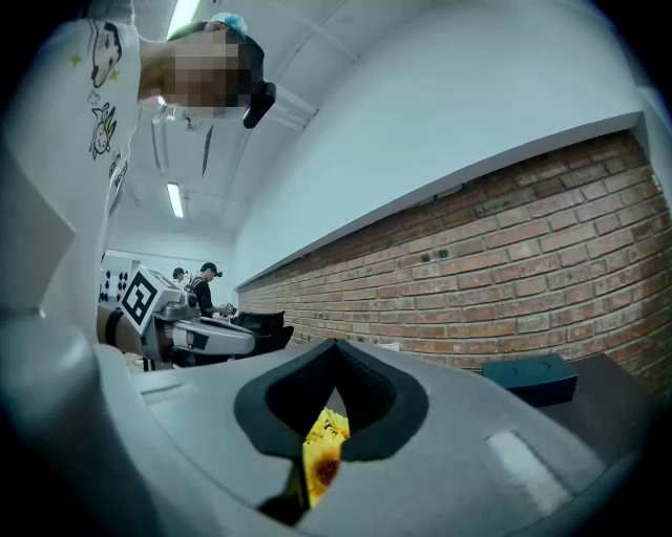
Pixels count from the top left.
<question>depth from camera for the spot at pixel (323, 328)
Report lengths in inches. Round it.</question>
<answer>39 inches.</answer>
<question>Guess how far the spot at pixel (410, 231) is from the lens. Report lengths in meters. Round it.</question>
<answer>0.64 meters.</answer>
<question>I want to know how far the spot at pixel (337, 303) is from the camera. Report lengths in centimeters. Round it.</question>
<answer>93 centimeters.</answer>
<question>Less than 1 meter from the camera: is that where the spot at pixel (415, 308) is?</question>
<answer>Yes.</answer>
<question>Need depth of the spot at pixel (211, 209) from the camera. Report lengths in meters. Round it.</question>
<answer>2.75 meters.</answer>
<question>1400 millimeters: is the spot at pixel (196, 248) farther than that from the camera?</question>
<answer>Yes.</answer>
